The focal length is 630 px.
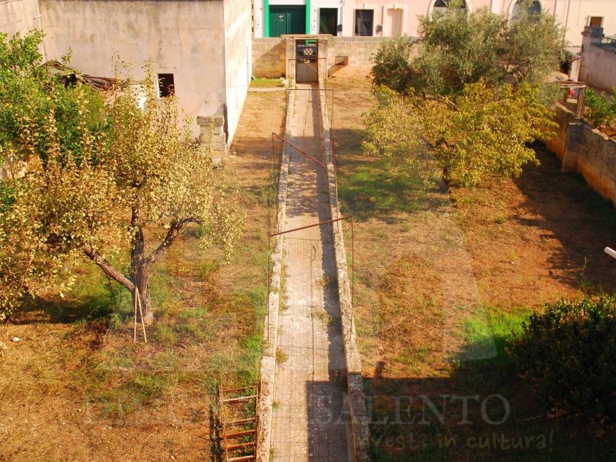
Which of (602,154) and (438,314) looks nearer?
(438,314)

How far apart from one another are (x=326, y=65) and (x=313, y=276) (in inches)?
589

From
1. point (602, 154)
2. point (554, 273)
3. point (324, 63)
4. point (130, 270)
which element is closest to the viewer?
point (130, 270)

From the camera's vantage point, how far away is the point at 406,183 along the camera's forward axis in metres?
15.1

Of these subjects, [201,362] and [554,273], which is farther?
[554,273]

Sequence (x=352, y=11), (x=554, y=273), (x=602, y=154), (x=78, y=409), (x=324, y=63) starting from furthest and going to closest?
(x=352, y=11) → (x=324, y=63) → (x=602, y=154) → (x=554, y=273) → (x=78, y=409)

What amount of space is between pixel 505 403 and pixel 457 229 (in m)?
5.33

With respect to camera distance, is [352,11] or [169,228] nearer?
[169,228]

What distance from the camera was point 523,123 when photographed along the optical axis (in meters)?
13.4

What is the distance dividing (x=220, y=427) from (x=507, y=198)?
377 inches

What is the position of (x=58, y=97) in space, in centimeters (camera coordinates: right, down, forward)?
(-457, -244, 1155)

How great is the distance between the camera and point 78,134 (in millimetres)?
11416

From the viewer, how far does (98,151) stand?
8.69 meters

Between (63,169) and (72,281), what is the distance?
159cm

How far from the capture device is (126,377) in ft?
28.8

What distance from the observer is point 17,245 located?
855 centimetres

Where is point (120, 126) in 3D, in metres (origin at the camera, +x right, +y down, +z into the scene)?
(-2.70, -1.51, 9.09)

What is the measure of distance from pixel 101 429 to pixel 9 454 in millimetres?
1055

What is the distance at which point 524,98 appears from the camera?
531 inches

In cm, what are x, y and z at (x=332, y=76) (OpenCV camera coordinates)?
(97, -620, 2511)

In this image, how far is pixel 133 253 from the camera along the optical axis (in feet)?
31.5

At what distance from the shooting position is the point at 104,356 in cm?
916

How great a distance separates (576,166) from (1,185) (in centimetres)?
1332
